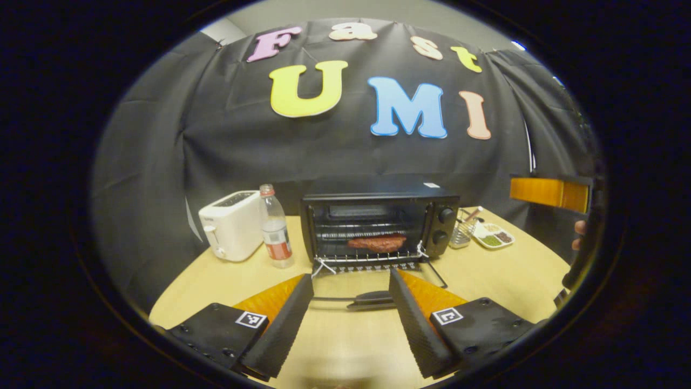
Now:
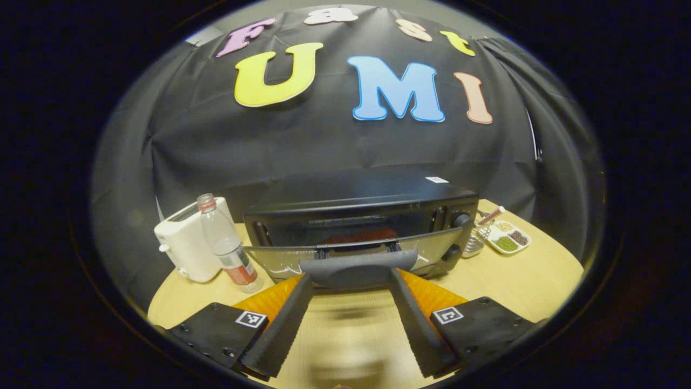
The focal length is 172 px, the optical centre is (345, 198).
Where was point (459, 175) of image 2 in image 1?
[456, 184]
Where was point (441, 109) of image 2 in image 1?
[445, 127]
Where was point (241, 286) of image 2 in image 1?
[277, 261]
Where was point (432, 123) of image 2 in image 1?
[435, 139]
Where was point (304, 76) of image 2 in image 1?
[332, 94]
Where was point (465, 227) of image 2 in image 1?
[448, 217]
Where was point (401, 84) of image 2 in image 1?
[412, 104]
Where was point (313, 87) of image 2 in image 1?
[339, 104]
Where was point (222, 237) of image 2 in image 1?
[272, 218]
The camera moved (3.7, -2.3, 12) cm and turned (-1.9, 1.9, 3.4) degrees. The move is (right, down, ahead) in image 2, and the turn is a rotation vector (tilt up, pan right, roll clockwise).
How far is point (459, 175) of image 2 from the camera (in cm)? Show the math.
Same point in image 1: (456, 184)
Lens distortion: too large to triangulate
Depth ≈ 59.5 cm
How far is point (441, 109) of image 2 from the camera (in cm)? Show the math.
Same point in image 1: (445, 127)
Lens distortion: too large to triangulate
Depth ≈ 50.6 cm
